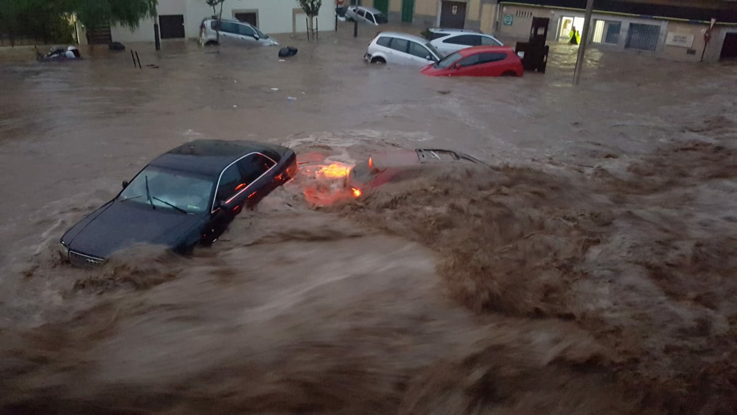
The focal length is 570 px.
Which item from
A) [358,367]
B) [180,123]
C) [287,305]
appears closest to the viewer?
[358,367]

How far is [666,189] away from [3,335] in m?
10.0

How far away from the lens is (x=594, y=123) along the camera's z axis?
15.1 meters

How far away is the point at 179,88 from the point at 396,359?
48.6ft

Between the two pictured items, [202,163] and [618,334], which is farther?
[202,163]

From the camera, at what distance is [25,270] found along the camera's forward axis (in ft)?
23.8

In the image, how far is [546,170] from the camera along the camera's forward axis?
11.1m

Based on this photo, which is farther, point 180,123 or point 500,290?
point 180,123

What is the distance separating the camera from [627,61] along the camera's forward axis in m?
25.8

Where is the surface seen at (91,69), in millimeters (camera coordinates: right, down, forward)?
(-9474, -4721, 19562)

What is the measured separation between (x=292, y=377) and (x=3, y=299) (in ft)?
14.4

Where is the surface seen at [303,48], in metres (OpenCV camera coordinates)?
(-2.97, -7.27, 26.27)

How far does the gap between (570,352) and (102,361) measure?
12.1 ft

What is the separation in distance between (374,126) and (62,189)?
707 centimetres

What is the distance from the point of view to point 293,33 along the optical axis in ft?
102

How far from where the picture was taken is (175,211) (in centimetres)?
705

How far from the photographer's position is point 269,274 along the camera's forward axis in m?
6.24

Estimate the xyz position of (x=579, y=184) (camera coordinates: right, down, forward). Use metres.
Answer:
(3.69, -0.40, 10.01)

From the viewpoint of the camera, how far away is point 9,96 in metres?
15.5

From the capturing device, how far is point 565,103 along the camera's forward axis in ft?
56.5

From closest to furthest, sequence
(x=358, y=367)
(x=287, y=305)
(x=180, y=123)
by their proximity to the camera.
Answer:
(x=358, y=367) → (x=287, y=305) → (x=180, y=123)

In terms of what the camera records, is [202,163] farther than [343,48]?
No

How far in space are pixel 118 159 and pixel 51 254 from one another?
159 inches
